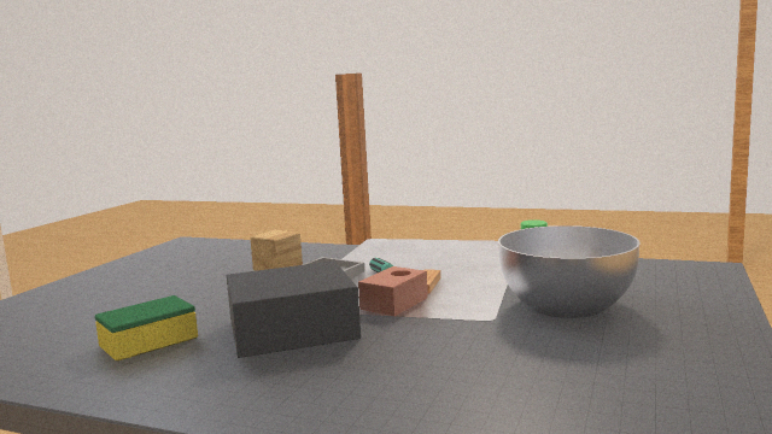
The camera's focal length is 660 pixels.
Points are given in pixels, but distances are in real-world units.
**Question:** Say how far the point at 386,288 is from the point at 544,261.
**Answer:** Approx. 174 millimeters.

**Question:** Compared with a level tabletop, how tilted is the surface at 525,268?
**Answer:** Approx. 86 degrees.

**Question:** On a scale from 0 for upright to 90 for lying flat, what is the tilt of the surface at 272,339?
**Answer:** Approx. 0 degrees.

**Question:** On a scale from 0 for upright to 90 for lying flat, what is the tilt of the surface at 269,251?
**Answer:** Approx. 0 degrees.

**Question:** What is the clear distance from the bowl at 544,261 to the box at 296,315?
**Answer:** Approx. 162 millimeters.

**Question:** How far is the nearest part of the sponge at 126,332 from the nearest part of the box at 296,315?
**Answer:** Approx. 35 millimeters.

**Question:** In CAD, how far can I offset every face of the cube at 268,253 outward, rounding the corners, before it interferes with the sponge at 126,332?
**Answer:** Approx. 200 millimeters.

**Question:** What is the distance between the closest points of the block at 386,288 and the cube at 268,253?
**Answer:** Approx. 189 millimeters.

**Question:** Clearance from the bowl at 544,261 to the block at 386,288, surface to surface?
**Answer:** Approx. 88 millimeters.

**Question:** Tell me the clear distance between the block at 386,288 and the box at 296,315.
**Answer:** Approx. 20 millimeters.

